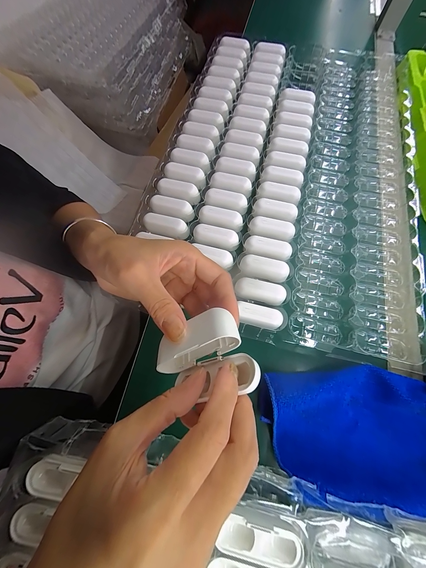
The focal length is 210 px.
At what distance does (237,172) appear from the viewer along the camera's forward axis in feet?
1.032

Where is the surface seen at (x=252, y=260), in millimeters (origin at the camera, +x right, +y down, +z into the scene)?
(53, -33, 273)

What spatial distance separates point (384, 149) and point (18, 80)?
90.3 cm

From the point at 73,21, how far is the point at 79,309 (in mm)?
1004

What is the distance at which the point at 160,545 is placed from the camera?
91 mm

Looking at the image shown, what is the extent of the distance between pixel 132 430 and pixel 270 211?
28.1 cm

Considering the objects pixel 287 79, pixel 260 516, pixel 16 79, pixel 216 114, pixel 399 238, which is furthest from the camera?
pixel 16 79

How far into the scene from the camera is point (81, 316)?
1.028ft

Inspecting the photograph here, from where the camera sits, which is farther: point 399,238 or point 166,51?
point 166,51

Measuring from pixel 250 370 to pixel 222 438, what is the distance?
0.139 ft

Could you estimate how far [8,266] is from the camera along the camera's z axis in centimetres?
20.2

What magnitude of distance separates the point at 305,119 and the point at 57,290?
44.4cm

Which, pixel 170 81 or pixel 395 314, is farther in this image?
pixel 170 81

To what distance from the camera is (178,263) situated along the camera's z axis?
0.183m

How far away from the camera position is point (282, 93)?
35.9 centimetres

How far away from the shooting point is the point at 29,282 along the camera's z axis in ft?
0.722

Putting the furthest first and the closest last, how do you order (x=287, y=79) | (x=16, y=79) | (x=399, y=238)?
(x=16, y=79) > (x=287, y=79) > (x=399, y=238)

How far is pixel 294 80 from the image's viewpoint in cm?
39.2

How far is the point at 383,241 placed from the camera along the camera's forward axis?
0.292 m

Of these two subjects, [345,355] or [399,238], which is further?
[399,238]

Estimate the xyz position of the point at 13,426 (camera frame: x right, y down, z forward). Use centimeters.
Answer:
(-16.2, 11.5, 19.8)

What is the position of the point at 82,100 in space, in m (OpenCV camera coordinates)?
(-0.427, -0.611, 0.683)

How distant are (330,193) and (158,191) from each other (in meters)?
0.269
